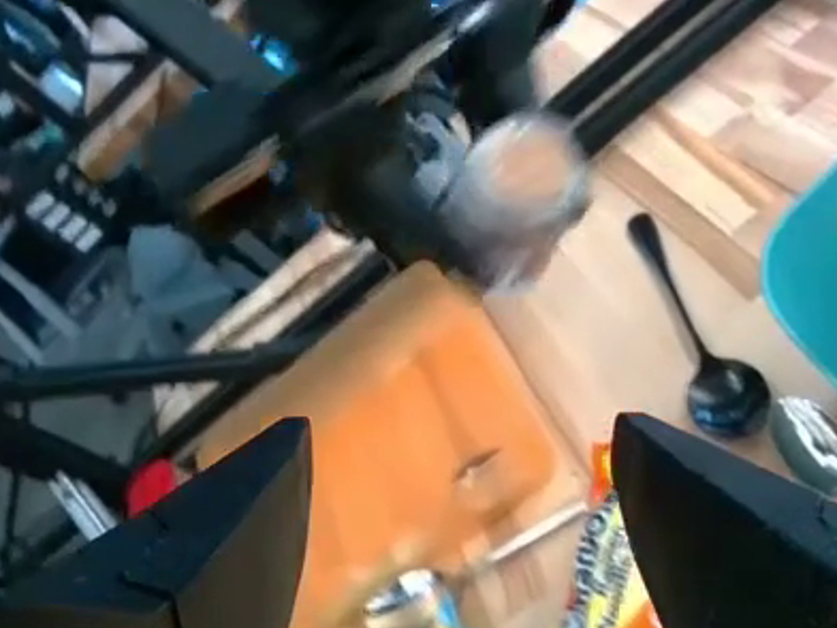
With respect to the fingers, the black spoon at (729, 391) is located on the right.
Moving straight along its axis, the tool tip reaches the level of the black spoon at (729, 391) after 25.5 cm.
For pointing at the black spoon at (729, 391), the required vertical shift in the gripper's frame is down.
